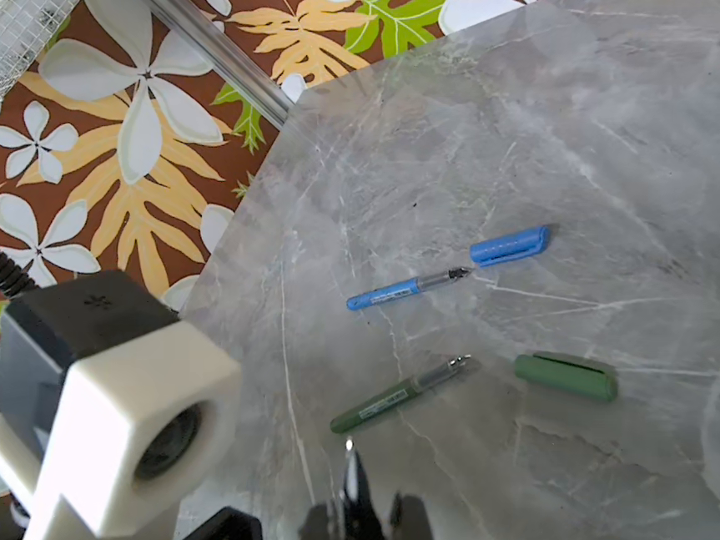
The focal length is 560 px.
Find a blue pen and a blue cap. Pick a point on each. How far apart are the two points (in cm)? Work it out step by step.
Blue pen: pixel (405, 288), depth ≈ 44.5 cm
Blue cap: pixel (507, 247), depth ≈ 39.2 cm
Offset across the image ≈ 7.4 cm
Depth offset = 44.5 − 39.2 = 5.3 cm
Straight-line distance = √(offset across the image² + depth offset²) = √(7.4² + 5.3²) = 9.1 cm
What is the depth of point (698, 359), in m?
0.276
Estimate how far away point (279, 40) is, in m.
0.811
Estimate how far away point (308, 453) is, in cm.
43.3
